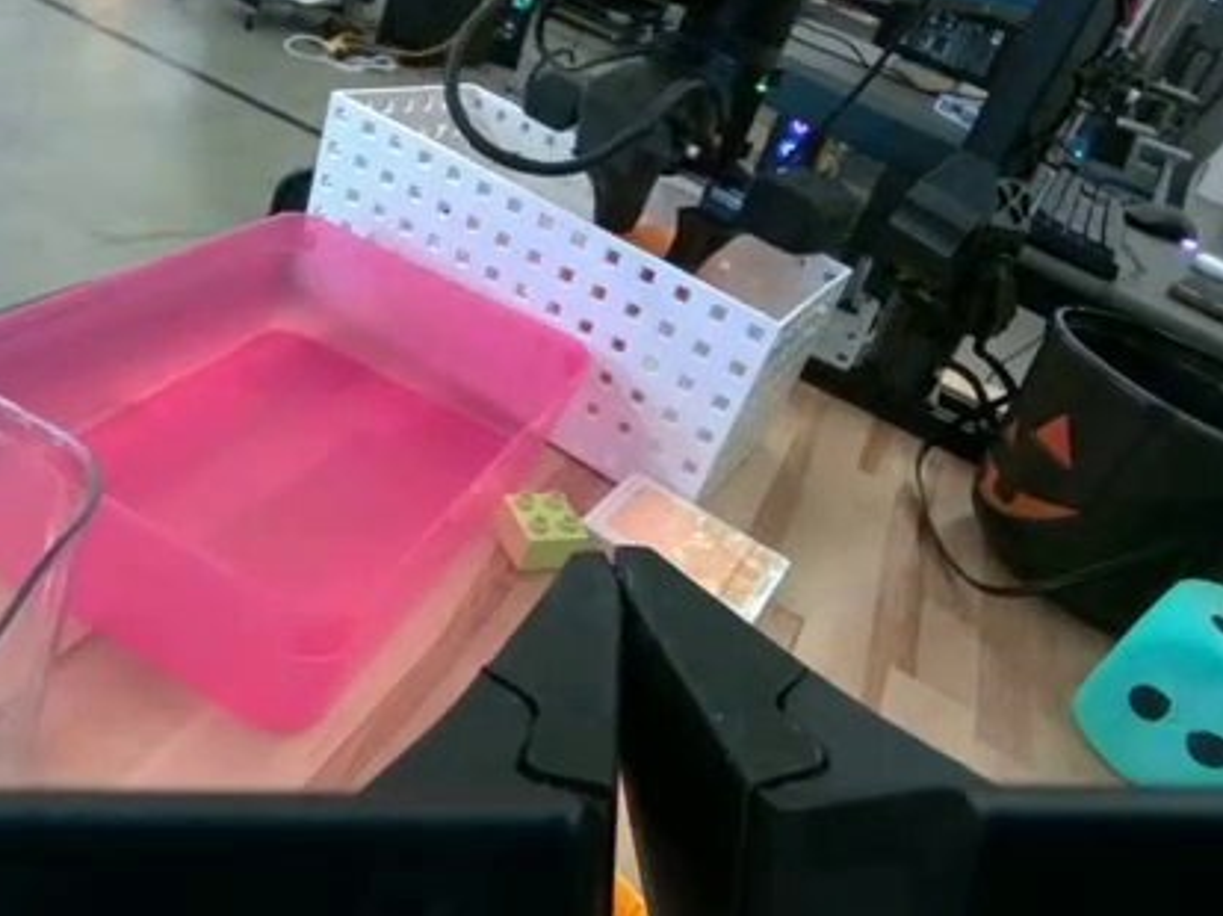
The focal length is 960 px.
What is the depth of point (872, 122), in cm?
105.1
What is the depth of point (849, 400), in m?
0.70
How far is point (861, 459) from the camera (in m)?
0.63
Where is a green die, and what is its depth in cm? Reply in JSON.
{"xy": [539, 527], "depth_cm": 43.1}
